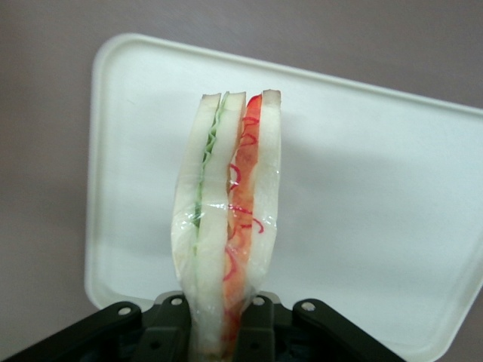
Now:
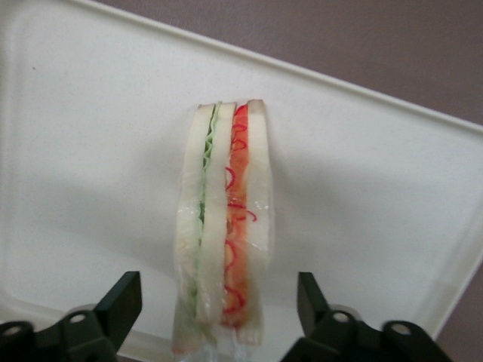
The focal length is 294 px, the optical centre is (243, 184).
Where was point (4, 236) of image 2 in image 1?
[110, 243]
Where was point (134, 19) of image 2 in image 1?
[216, 55]
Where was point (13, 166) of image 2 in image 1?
[117, 185]
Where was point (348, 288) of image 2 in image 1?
[401, 261]
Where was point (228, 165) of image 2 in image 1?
moved
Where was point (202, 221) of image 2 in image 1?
moved
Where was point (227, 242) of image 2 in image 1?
moved
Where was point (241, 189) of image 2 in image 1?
moved
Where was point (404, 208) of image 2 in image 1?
[447, 190]
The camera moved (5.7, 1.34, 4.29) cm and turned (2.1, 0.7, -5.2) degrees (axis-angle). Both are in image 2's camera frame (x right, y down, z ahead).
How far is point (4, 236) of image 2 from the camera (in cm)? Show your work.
Match in image 1: (110, 243)
Lens distortion: small
With the camera's turn undone = (110, 243) rotated by (-2.1, -0.7, 5.2) degrees = (99, 242)
Shift in x = 99 - 4 = 95 px
Pixels from centre = 99 - 243 = -144 px
Depth = (focal length · move right - pixels from centre · move ahead) / shift = (294 · 5.7 - (-144) · 4.29) / 95 = (1675.8 - (-617.76)) / 95 = 2293.56 / 95 = 24.1 cm
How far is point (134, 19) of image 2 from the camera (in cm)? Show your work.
Match in image 1: (216, 55)
Lens distortion: small
With the camera's turn undone = (216, 55) rotated by (-2.1, -0.7, 5.2) degrees = (224, 65)
Shift in x = 224 - 134 = 90 px
Pixels from centre = 224 - 243 = -19 px
Depth = (focal length · move right - pixels from centre · move ahead) / shift = (294 · 5.7 - (-19) · 4.29) / 90 = (1675.8 - (-81.51)) / 90 = 1757.31 / 90 = 19.5 cm
